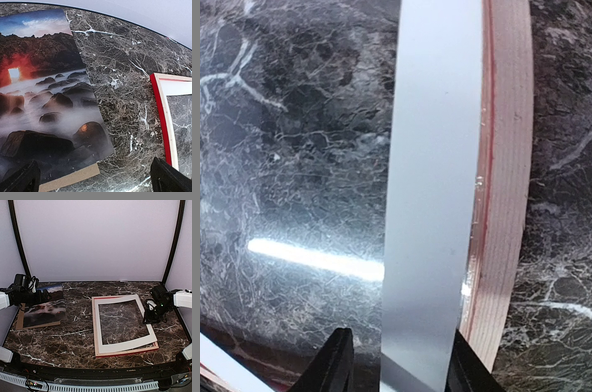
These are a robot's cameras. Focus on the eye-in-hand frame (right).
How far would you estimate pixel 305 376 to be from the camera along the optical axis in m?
0.062

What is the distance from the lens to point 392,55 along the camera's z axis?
121 millimetres

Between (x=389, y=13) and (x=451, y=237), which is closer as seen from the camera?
(x=451, y=237)

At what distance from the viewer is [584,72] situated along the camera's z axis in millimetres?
102

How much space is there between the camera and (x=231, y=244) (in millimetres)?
169

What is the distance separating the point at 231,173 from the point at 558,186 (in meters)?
0.181

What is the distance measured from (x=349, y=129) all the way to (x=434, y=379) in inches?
4.43

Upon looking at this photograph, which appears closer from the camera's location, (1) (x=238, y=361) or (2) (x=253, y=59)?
(2) (x=253, y=59)

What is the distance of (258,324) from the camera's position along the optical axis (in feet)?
0.594

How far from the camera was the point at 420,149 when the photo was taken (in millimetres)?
76

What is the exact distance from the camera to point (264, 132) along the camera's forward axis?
0.475 ft

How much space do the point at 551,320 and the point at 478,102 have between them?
0.127 meters

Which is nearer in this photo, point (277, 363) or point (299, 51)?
point (299, 51)

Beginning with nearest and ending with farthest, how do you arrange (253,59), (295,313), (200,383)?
(253,59)
(295,313)
(200,383)

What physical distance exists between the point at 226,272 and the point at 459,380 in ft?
0.587

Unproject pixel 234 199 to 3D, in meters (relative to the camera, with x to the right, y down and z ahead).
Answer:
(-0.102, 0.002, 0.160)

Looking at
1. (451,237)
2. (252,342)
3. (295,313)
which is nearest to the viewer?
(451,237)

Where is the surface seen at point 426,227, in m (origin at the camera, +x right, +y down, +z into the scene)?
(0.008, 0.009, 0.078)

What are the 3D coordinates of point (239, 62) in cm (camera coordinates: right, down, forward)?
(-9.4, -8.0, 14.0)

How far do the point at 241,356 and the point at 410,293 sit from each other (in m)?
0.217

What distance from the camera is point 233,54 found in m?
0.140

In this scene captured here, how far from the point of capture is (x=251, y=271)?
0.556 feet

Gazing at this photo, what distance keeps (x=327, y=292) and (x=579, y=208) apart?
0.143 m
